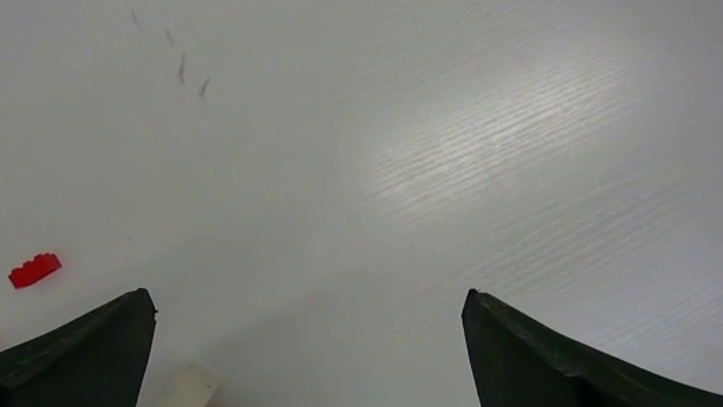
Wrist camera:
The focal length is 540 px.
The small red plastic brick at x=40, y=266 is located 9.1 inches from the end effector's fingertips.
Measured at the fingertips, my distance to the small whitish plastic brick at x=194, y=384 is 7.3 inches.
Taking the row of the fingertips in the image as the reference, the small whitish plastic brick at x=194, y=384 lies below it.
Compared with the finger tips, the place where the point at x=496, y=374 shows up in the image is lower.
